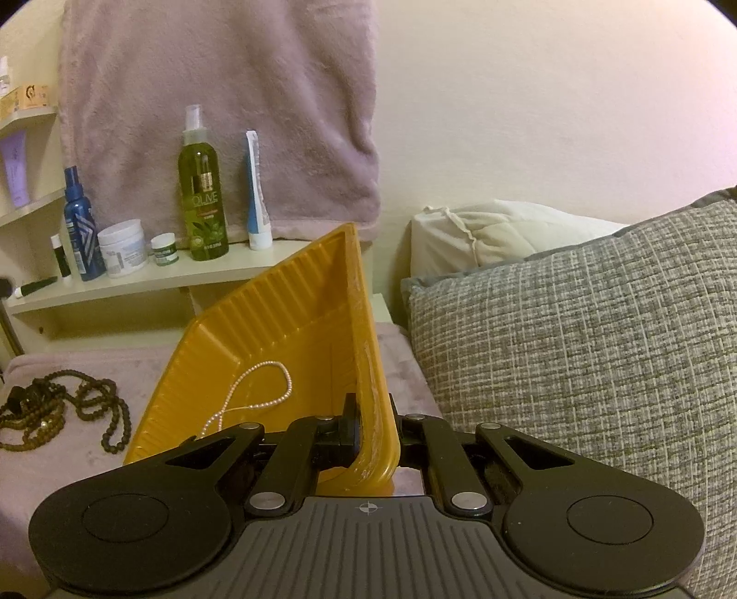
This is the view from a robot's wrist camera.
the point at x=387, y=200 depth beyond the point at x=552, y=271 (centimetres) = 17.2
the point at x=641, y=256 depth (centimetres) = 21.0
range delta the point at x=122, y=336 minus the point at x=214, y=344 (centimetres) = 7.4
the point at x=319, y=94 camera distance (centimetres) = 31.3
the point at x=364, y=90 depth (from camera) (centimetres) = 31.3
